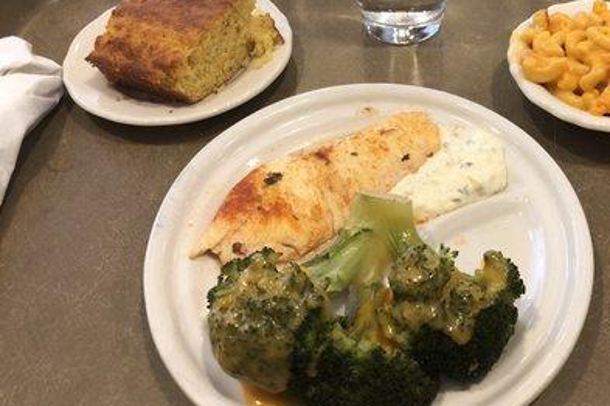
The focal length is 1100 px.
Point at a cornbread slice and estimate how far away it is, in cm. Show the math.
Location: (183, 34)
Edges: (89, 61), (269, 16)
Size in pixels = √((269 - 89)² + (61 - 16)²) = 186 px
True size ≈ 11.5 cm
Depth = focal length · true size / size in pixels = 1100 · 11.5 / 186 = 68.0 cm
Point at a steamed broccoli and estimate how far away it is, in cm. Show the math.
Location: (382, 326)
Edges: (211, 332), (516, 310)
Size in pixels = √((516 - 211)² + (332 - 310)²) = 306 px
True size ≈ 15.0 cm
Depth = focal length · true size / size in pixels = 1100 · 15.0 / 306 = 53.9 cm
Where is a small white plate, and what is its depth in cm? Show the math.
Location: (166, 112)
Edges: (67, 90), (283, 70)
Size in pixels = √((283 - 67)² + (90 - 70)²) = 217 px
True size ≈ 13.6 cm
Depth = focal length · true size / size in pixels = 1100 · 13.6 / 217 = 68.9 cm
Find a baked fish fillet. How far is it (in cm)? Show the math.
Location: (317, 189)
Edges: (193, 254), (435, 124)
Size in pixels = √((435 - 193)² + (254 - 124)²) = 275 px
True size ≈ 15.7 cm
Depth = focal length · true size / size in pixels = 1100 · 15.7 / 275 = 62.8 cm
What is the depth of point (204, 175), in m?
0.640
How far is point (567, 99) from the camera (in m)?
0.668
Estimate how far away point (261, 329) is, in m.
0.526
